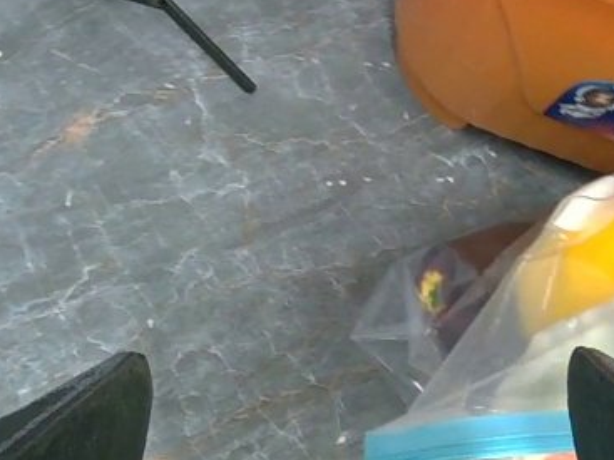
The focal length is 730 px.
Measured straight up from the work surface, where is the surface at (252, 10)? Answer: Approx. 0.0 cm
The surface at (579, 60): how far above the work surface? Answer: Approx. 11.2 cm
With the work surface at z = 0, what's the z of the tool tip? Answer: Approx. 20.5 cm
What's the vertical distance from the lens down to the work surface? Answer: Approx. 35.1 cm
